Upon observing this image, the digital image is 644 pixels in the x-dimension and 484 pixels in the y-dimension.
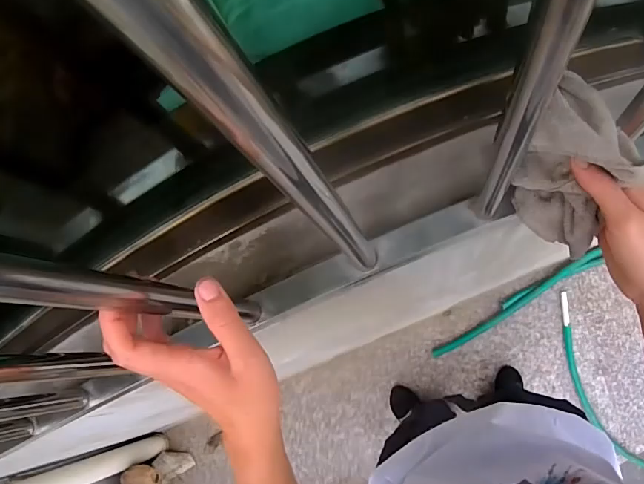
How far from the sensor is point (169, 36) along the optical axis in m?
0.098

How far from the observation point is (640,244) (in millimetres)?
256

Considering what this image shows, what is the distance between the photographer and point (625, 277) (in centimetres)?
27.9

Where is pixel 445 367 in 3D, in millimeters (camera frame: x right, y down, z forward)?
(390, 388, 1369)

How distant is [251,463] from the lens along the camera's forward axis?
298mm

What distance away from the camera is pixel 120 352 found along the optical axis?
250 mm

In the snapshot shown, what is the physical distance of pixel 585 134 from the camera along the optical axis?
261 mm

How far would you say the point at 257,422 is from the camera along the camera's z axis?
0.287m

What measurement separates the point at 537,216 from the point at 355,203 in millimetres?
186

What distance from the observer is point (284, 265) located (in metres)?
0.474

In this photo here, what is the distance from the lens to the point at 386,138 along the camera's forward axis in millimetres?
454

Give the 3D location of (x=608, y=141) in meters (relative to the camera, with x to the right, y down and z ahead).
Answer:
(0.182, -0.076, 0.254)

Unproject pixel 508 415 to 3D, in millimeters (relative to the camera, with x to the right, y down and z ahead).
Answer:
(194, 175, 423)
